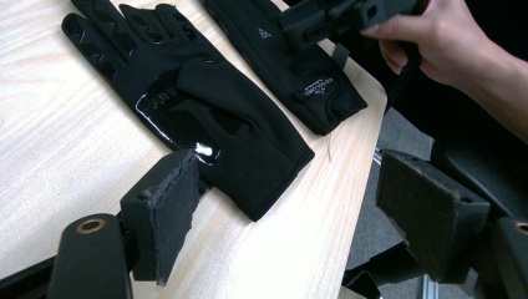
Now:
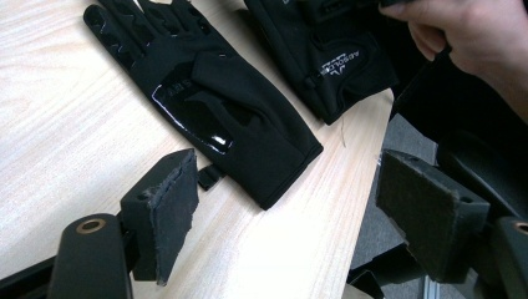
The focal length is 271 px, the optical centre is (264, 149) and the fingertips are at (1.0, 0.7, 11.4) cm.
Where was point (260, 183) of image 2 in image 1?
[250, 193]
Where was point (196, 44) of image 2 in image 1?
[181, 51]
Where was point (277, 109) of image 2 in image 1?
[266, 116]
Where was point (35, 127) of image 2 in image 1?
[11, 144]
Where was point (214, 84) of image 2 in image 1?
[201, 92]
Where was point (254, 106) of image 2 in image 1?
[243, 114]
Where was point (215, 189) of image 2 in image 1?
[202, 201]
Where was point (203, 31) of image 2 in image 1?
[189, 37]
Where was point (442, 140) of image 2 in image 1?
[438, 137]
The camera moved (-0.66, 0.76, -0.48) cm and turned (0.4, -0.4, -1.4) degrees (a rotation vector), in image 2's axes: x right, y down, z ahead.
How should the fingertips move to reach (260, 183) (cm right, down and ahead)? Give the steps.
In image 1: (250, 193)
Lens distortion: small
Without the rotation = (250, 193) rotated by (-0.4, 0.4, 1.4) degrees = (251, 195)
Disparity in y = 195 - 183 = 12 px
Pixels from centre = 195 - 149 = 46 px
Depth = (focal length * move down - pixels from centre * move ahead) / disparity = (271 * 0.76 - 46 * (-0.48)) / 12 = (205.96 - (-22.08)) / 12 = 228.04 / 12 = 19.0 cm
Right of the camera = (x - centre x) * depth / focal length = (260 - 264) * 19.0 / 271 = -0.3 cm
Down from the camera = (y - centre y) * depth / focal length = (183 - 149) * 19.0 / 271 = 2.4 cm
Offset = (right, down, depth) - fingertips = (-0.3, 2.4, 19.0) - (1.0, 0.7, 11.4) = (-1.3, 1.7, 7.6) cm
Between the fingers? no
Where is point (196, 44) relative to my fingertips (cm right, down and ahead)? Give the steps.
In image 1: (181, 51)
Lens distortion: small
Without the rotation = (181, 51) rotated by (-0.4, 0.4, 1.4) degrees = (186, 51)
Disparity in x = 186 - 196 = -10 px
Pixels from centre = 186 - 264 = -78 px
Depth = (focal length * move right - pixels from centre * move ahead) / disparity = (271 * (-0.66) - (-78) * (-0.48)) / (-10) = (-178.86 - 37.44) / (-10) = -216.3 / (-10) = 21.6 cm
Right of the camera = (x - centre x) * depth / focal length = (196 - 264) * 21.6 / 271 = -5.4 cm
Down from the camera = (y - centre y) * depth / focal length = (44 - 149) * 21.6 / 271 = -8.4 cm
Offset = (right, down, depth) - fingertips = (-5.4, -8.4, 21.6) - (1.0, 0.7, 11.4) = (-6.4, -9.1, 10.2) cm
Between the fingers? no
